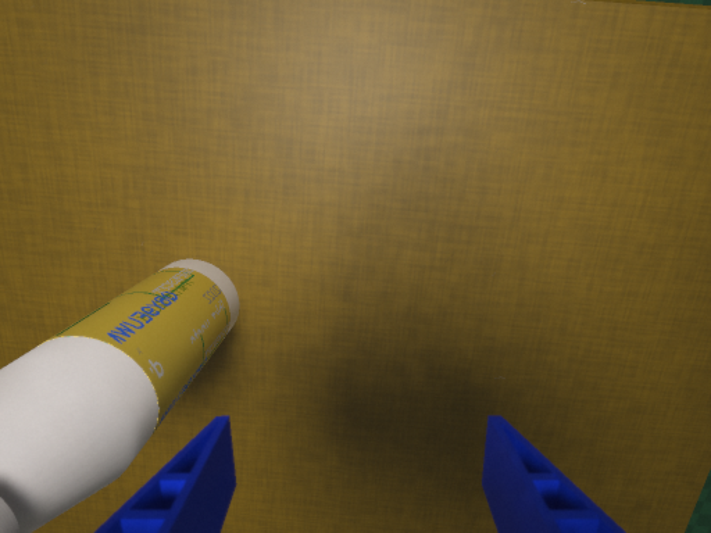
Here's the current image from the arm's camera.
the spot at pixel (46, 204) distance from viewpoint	22 cm.
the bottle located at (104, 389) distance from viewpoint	12 cm.
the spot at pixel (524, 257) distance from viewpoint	21 cm.
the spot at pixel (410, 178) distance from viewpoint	20 cm.
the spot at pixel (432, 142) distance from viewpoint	20 cm.
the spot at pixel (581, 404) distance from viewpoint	24 cm.
